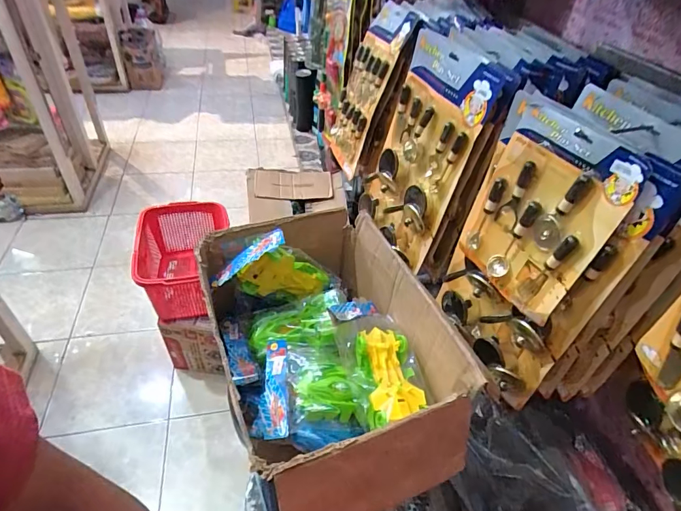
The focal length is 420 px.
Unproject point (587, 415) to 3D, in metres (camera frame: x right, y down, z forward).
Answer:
(0.560, 0.362, 0.940)

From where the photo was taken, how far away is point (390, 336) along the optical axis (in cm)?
69.0

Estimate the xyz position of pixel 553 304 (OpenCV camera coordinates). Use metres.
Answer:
(0.315, 0.073, 0.615)

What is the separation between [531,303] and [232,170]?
2124 mm

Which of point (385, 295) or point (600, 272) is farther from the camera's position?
point (385, 295)

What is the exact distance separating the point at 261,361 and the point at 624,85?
2.429ft

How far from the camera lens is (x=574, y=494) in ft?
2.408

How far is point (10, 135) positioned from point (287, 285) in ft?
6.035

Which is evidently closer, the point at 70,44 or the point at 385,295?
the point at 385,295

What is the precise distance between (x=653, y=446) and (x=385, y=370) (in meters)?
0.452

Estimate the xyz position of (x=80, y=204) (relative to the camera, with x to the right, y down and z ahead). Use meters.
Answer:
(-1.278, -0.252, 2.039)

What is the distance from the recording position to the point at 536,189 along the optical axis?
0.623 metres

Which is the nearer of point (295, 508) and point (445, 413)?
point (295, 508)

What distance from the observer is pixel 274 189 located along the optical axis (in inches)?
53.93

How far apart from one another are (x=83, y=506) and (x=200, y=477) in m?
1.122

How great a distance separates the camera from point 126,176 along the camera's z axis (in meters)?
2.368

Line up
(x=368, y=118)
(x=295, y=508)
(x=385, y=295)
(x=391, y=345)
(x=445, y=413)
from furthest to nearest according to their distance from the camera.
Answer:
1. (x=368, y=118)
2. (x=385, y=295)
3. (x=391, y=345)
4. (x=445, y=413)
5. (x=295, y=508)

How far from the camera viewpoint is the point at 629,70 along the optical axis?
0.720 metres

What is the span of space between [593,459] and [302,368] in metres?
0.631

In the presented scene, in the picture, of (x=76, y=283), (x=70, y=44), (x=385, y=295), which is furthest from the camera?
(x=70, y=44)

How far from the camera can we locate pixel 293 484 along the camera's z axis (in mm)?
461

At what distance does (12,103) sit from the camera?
1803 mm

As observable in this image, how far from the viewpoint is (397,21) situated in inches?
40.51
